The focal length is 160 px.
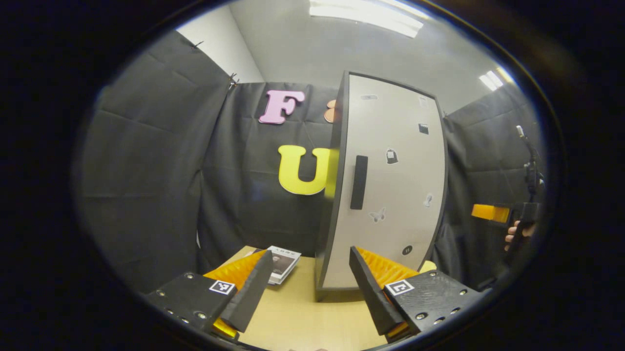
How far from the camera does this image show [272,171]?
3.410 ft

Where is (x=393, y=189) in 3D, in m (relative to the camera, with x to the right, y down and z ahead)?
(0.243, 0.039, 0.420)

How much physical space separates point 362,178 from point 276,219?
767 millimetres

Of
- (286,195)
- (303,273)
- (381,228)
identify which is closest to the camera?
(381,228)

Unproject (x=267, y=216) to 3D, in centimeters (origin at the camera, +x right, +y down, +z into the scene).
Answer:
(-29.7, 29.9, 99.6)

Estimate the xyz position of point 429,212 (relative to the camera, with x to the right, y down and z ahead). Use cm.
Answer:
(40.4, 13.5, 41.3)

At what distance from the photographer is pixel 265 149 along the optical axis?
1070 mm

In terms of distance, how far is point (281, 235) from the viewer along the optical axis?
3.243 feet

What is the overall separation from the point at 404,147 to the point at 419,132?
0.11 metres

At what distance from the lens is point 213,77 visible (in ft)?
2.87

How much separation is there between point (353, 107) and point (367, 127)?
3.72 inches

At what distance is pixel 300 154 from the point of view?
3.470 feet

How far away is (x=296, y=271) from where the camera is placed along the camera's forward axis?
0.75 m

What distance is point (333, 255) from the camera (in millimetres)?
425

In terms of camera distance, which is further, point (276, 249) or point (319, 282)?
point (276, 249)

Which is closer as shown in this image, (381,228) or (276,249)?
(381,228)

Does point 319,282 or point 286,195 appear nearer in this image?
point 319,282

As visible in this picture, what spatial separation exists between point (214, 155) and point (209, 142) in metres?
0.15

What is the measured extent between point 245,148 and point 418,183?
108.4 centimetres

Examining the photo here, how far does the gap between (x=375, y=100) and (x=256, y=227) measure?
1065 millimetres

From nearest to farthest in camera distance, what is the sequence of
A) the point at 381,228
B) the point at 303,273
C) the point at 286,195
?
1. the point at 381,228
2. the point at 303,273
3. the point at 286,195

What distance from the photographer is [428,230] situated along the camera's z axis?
0.41 m

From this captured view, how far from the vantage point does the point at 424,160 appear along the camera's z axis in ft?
1.39
